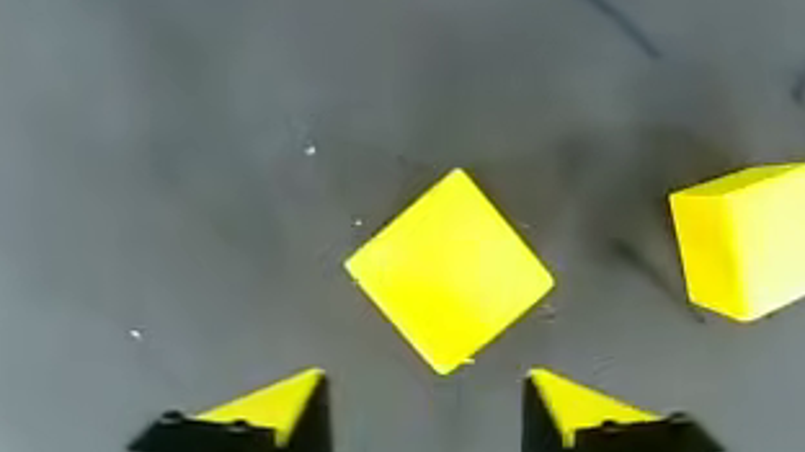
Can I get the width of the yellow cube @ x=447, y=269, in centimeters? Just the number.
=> 2.9
